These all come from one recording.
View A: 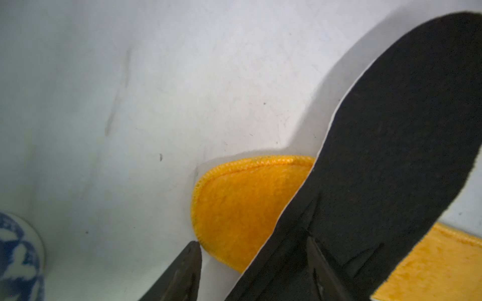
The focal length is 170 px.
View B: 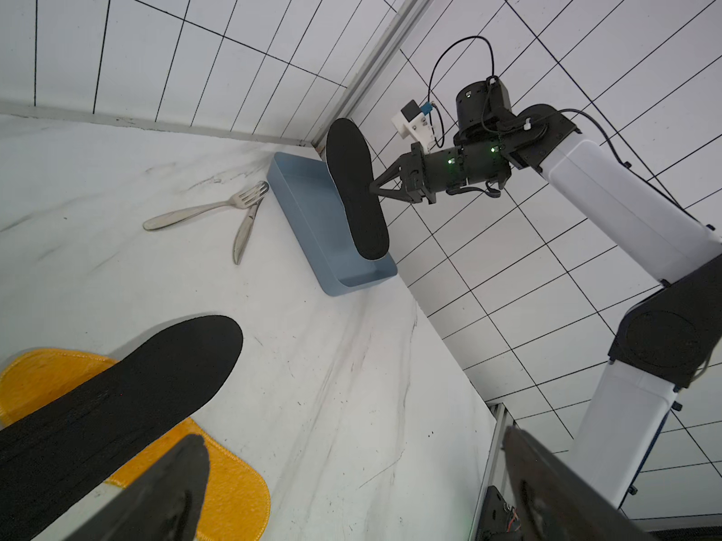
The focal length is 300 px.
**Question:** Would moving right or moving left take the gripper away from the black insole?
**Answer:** Right

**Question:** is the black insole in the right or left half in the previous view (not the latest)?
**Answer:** Right

